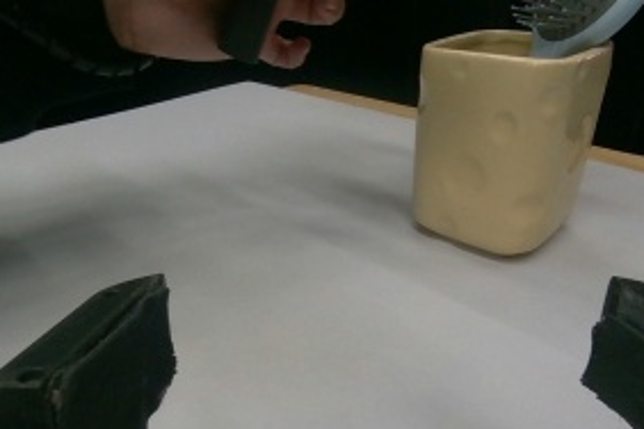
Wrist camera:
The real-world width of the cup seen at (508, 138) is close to ten centimetres.
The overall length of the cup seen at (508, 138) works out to thirteen centimetres.
